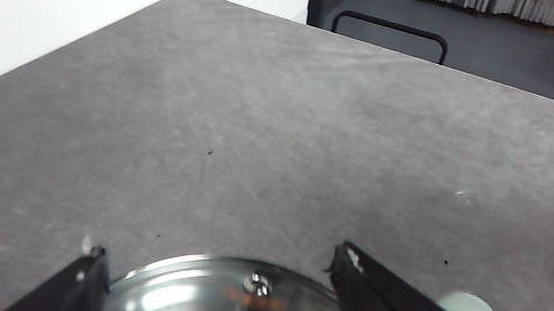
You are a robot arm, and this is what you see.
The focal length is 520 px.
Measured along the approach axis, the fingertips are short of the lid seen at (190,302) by 10cm.
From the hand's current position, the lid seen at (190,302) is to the left.
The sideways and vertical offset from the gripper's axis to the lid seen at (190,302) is 2cm left and 9cm down.
